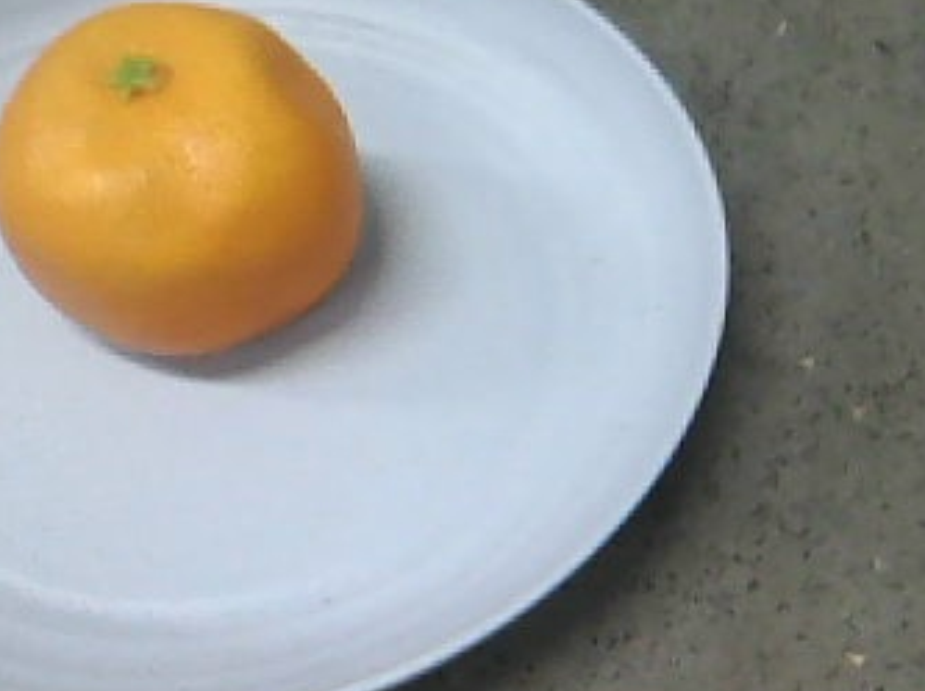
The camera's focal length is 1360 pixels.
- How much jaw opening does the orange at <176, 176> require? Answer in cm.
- around 7.1 centimetres
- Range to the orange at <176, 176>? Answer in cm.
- around 25.8 centimetres
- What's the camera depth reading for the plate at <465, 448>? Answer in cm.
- around 29.0 centimetres
